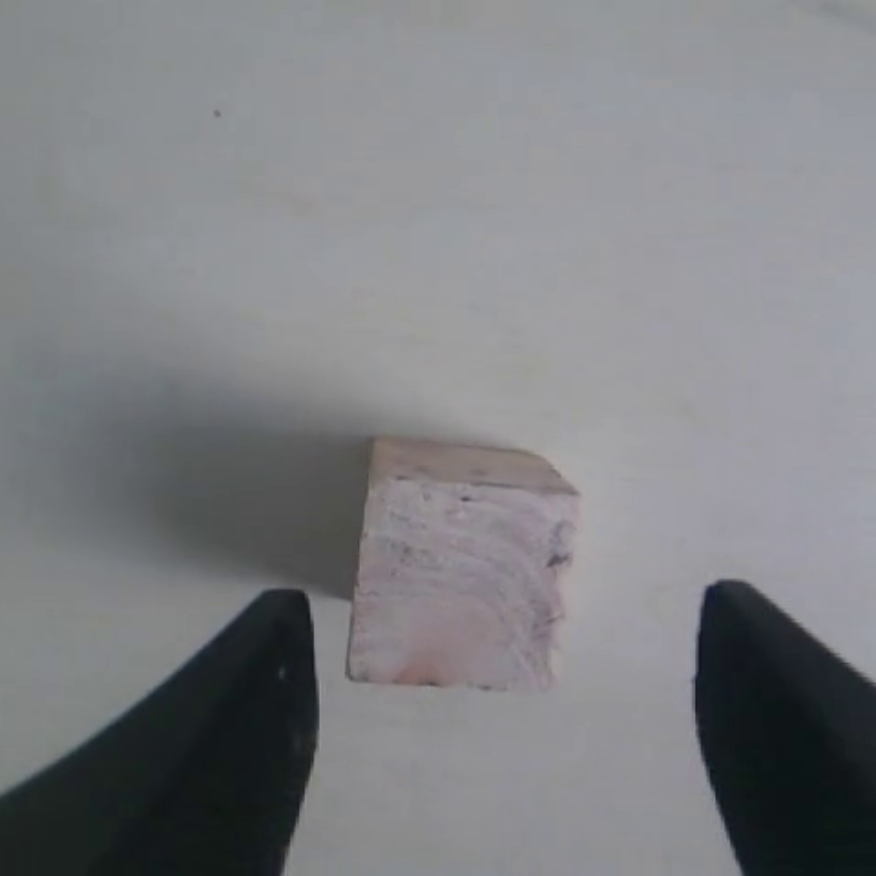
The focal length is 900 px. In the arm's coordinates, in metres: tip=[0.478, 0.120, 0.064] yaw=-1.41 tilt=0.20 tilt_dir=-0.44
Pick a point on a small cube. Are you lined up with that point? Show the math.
Small cube: at (468, 537)
Spot straight below the gripper: (473, 547)
Offset right in the picture ≈ -0.002 m
Offset up in the picture ≈ 0.001 m
Picture right, in the arm's axes = (cos(yaw), sin(yaw)) = (cos(-1.41), sin(-1.41)) = (0.160, -0.987)
Picture up, in the arm's axes = (-sin(yaw), cos(yaw)) = (0.987, 0.160)
Move = offset right × picture right + offset up × picture up = -0.002 × (0.160, -0.987) + 0.001 × (0.987, 0.160) = (0.001, 0.002) m
Target = tip + move = (0.478, 0.120) + (0.001, 0.002) = (0.479, 0.122) m
Distance to move = √(0.001² + 0.002²) = 0.002 m
Lined up (within 0.02 m)? 0.002 < 0.02, so yes
